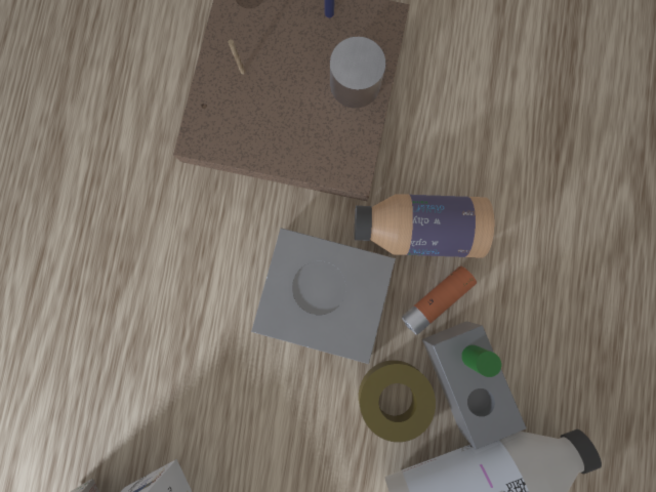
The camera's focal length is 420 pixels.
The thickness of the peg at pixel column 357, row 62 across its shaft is 4.5 centimeters.
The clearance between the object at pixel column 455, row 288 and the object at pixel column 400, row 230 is 0.9 centimeters.
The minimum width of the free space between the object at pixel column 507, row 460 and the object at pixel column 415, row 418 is 1.9 centimeters.
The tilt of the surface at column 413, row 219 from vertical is 89°.
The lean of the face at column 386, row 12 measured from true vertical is 90°.
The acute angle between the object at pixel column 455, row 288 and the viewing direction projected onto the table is 53°.
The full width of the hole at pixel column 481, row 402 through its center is 2.2 centimeters.
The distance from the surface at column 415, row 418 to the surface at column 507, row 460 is 7.4 centimeters.
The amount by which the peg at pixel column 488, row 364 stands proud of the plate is 3.4 centimeters.
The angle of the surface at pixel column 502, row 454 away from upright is 31°.
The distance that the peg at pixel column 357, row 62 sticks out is 3.6 centimeters.
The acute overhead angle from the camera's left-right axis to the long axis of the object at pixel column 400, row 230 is 2°.
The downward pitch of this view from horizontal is 84°.
